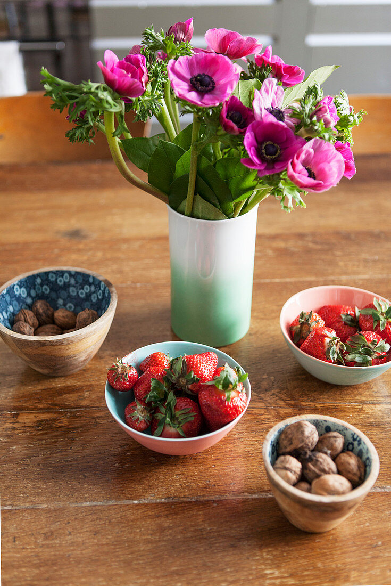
Q: How broad is the strawberry @ (223, 398)? [cm]
A: I'd estimate 4.3cm.
Q: Tell me which of the ombre green vase @ (211, 277) and the bouquet of pink anemone @ (225, 128) sits nearer to the lens.
A: The nearer one is the bouquet of pink anemone.
Q: Please estimate the real-world length of the bouquet of pink anemone @ (225, 128), taking its longest visible dimension. [cm]
A: I make the bouquet of pink anemone @ (225, 128) about 29.4cm.
